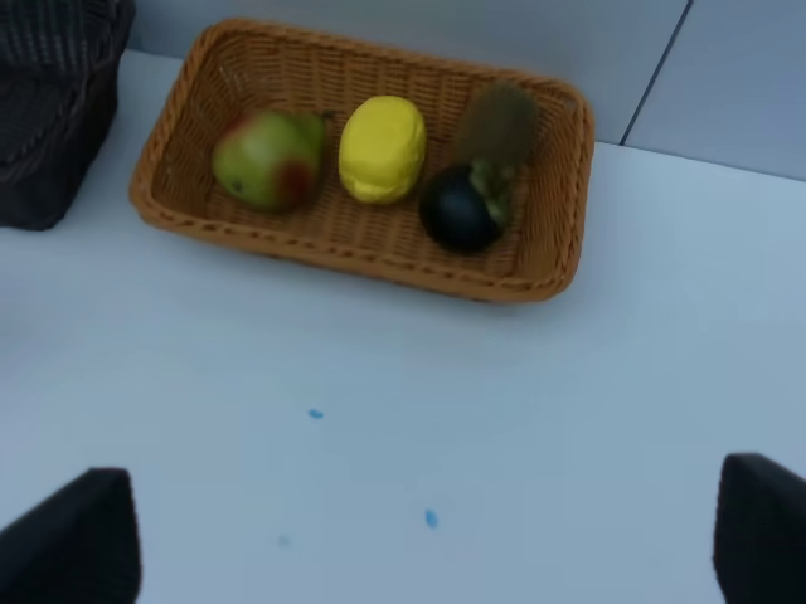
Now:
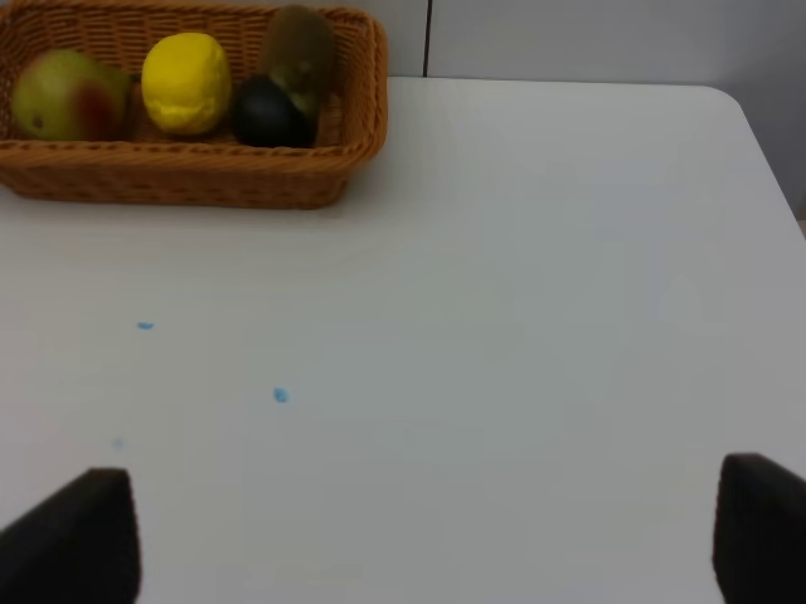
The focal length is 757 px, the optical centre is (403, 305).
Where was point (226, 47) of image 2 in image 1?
[423, 102]
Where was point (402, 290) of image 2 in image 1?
[562, 426]
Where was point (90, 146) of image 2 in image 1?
[289, 240]
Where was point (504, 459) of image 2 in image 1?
out of view
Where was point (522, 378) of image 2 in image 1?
[667, 558]
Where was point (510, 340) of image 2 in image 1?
[663, 510]
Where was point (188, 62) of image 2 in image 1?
[390, 142]
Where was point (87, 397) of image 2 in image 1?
[262, 496]
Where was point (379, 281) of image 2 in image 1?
[541, 411]
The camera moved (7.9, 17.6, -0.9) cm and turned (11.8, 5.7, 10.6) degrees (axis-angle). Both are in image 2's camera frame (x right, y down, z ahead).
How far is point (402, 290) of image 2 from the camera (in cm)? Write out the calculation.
Match in image 1: (562, 426)
Lens distortion: small
Corrected for the turn = (562, 426) rotated by (-11.8, -5.7, -10.6) degrees = (526, 563)
Parallax in y = 563 − 290 = 273 px
Pixels from centre = 563 − 305 = 258 px
Depth = (focal length × move down − pixels from centre × move ahead) ÷ parallax = (757 × 17.6 − 258 × (-0.9)) ÷ 273 = (13323.2 − (-232.2)) ÷ 273 = 13555.4 ÷ 273 = 49.7 cm
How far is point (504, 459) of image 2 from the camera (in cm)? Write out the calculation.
Match in image 1: out of view, so can't triangulate
Depth by eye ≈ 41.8 cm
